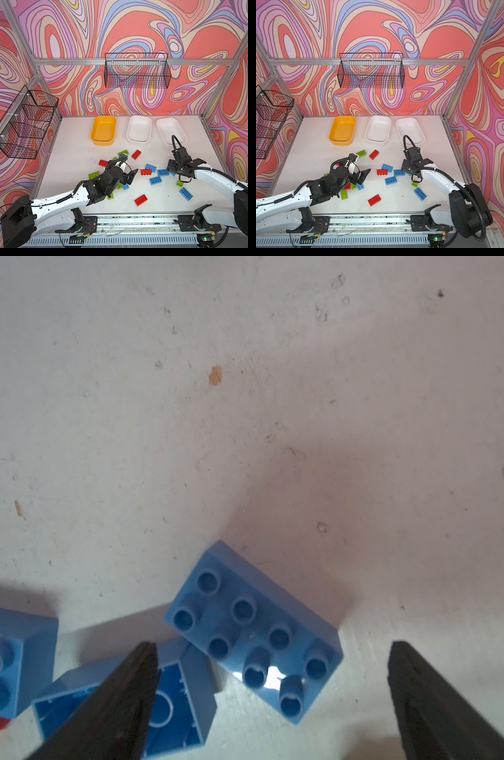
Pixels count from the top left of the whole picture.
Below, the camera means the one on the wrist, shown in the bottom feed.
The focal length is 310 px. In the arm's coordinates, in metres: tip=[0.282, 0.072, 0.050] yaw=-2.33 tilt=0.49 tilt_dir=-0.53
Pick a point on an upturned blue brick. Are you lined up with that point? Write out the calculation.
Upturned blue brick: at (179, 705)
Going straight down, the gripper lands at: (273, 624)
Offset right in the image ≈ -0.037 m
Offset up in the image ≈ -0.032 m
Image right, in the arm's axes = (cos(yaw), sin(yaw)) = (cos(-2.33), sin(-2.33)) = (-0.688, -0.725)
Image up, in the arm's axes = (-sin(yaw), cos(yaw)) = (0.725, -0.688)
Move = offset right × image right + offset up × image up = -0.037 × (-0.688, -0.725) + (-0.032) × (0.725, -0.688) = (0.002, 0.049) m
Goal = tip + move = (0.282, 0.072) + (0.002, 0.049) = (0.284, 0.121) m
Distance to move = √(0.002² + 0.049²) = 0.049 m
Lined up (within 0.02 m)? 0.049 ≥ 0.02, so no
